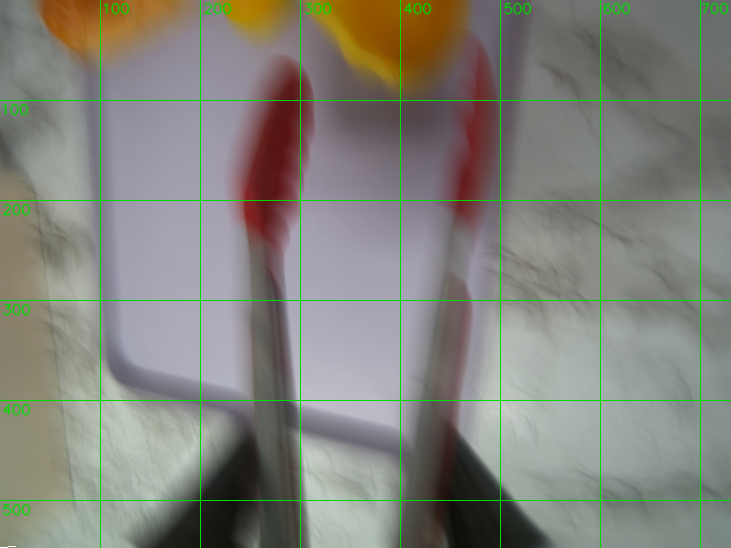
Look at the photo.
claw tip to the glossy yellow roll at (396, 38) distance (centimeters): 14.4
